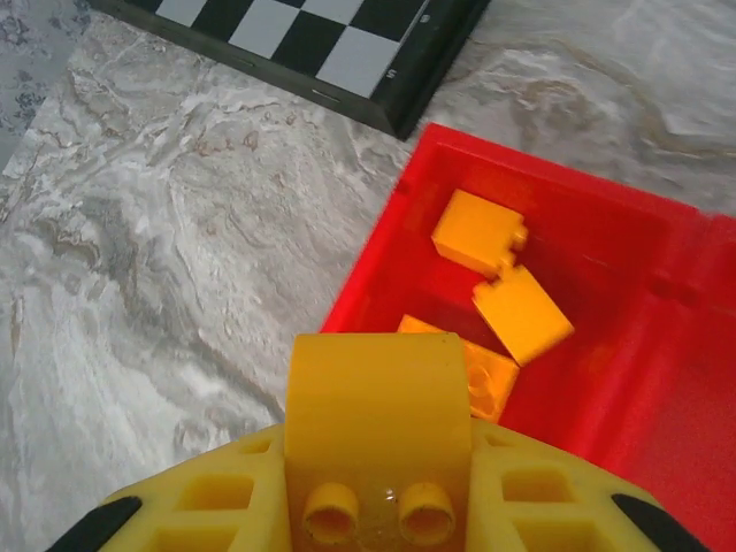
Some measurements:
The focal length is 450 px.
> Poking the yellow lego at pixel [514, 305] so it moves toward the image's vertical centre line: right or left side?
right
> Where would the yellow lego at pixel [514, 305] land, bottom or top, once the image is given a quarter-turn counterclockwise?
top
